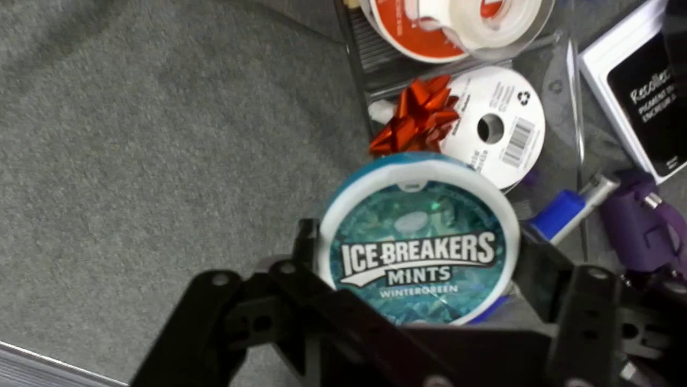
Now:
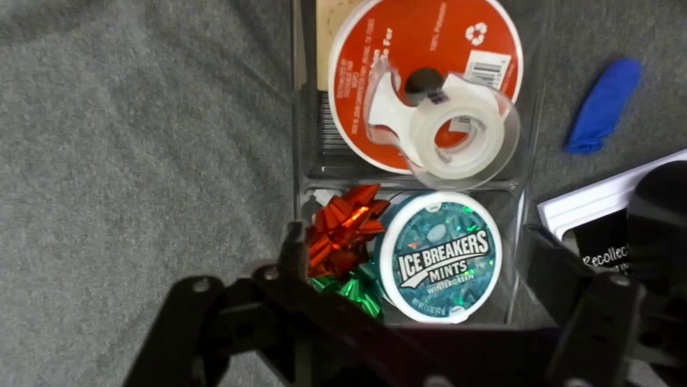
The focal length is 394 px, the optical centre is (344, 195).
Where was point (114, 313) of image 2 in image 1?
hidden
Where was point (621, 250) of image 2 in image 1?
[664, 74]
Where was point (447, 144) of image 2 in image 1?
[491, 13]
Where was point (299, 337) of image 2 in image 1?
on the gripper
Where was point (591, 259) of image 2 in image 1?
[638, 91]
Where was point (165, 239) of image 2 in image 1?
[244, 202]
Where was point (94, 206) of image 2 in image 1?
[172, 192]
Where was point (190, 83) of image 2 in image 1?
[224, 46]
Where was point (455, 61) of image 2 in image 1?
out of view
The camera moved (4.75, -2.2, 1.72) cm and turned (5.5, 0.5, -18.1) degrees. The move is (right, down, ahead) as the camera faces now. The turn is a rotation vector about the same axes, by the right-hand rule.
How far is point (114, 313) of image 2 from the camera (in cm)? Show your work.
Match in image 1: hidden, so can't triangulate
Depth ≈ 29.9 cm
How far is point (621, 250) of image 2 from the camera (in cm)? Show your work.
Match in image 1: (664, 74)
Lens distortion: small
With the camera's turn undone = (664, 74) rotated by (-5.5, -0.5, 18.1) degrees = (670, 216)
Parallax in x = 670 - 621 = 49 px
Pixels from centre = 670 - 344 = 326 px
Depth = (focal length · move right - pixels from centre · move ahead) / parallax = (394 · 4.75 - 326 · 1.72) / 49 = (1871.5 - 560.72) / 49 = 1310.78 / 49 = 26.8 cm
